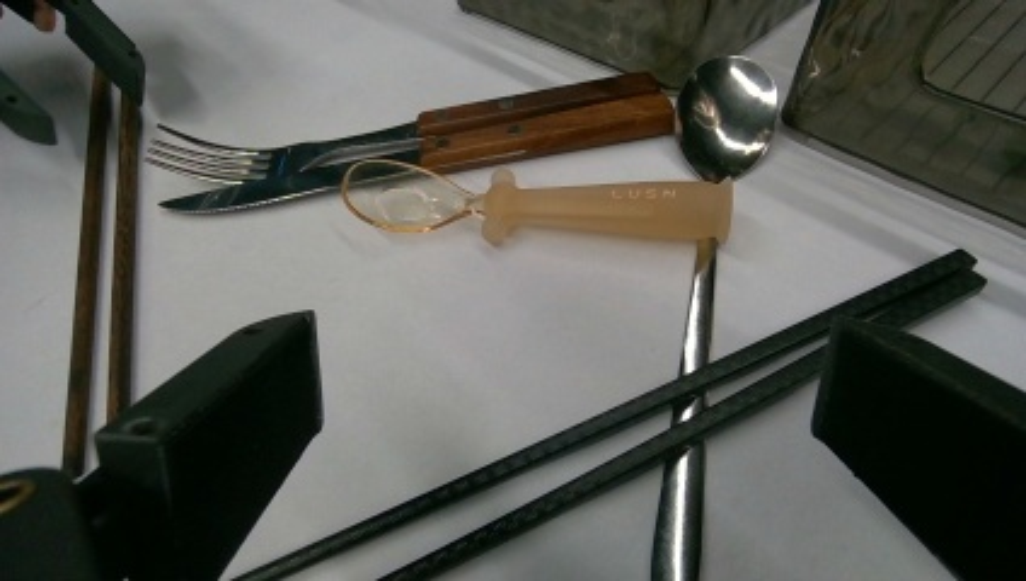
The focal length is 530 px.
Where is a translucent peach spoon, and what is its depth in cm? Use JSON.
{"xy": [606, 209], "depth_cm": 16.5}
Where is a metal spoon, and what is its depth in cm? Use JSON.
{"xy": [727, 102], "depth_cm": 18.5}
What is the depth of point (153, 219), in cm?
20.9
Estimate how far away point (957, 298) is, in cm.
14.3
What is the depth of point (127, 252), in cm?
19.5
